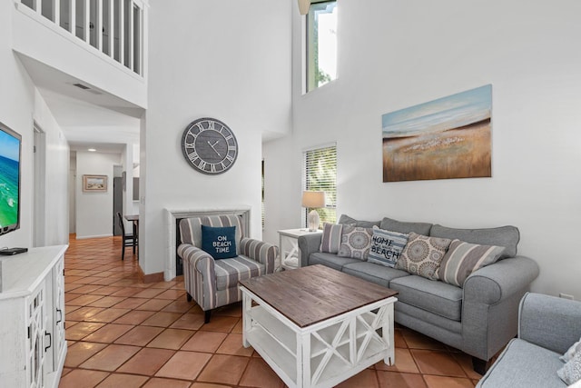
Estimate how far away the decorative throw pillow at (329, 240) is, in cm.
313.1
